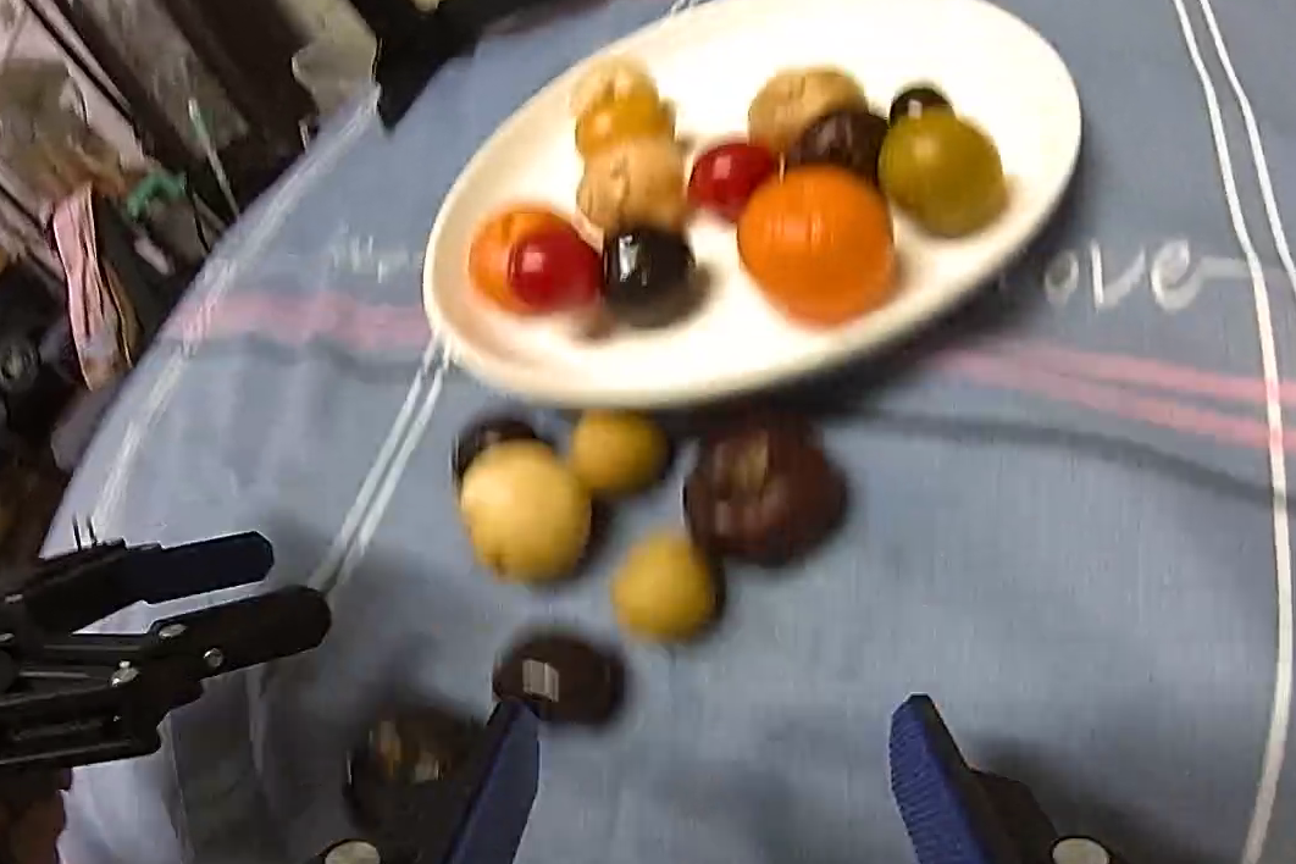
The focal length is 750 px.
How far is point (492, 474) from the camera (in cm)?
20.7
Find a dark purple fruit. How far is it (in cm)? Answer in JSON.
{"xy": [649, 267], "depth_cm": 23.2}
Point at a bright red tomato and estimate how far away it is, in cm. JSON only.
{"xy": [724, 180], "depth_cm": 24.2}
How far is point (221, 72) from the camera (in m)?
1.11
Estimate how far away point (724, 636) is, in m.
0.19
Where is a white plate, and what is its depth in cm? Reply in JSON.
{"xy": [886, 31], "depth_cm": 27.6}
